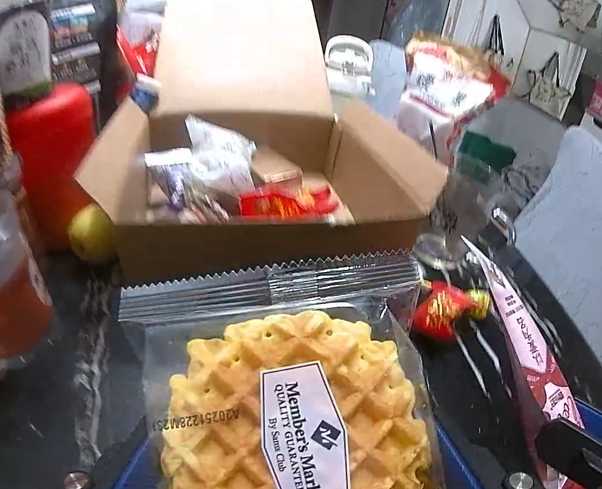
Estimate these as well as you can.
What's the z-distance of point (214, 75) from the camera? Depth: 16.2 in.
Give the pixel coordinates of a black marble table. (89, 348)
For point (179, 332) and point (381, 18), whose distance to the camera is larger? Point (381, 18) is further away.
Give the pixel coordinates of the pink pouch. (527, 348)
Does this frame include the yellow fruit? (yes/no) yes
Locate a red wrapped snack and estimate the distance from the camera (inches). (437, 311), 10.6 in
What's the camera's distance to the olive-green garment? The camera can't see the olive-green garment from here.
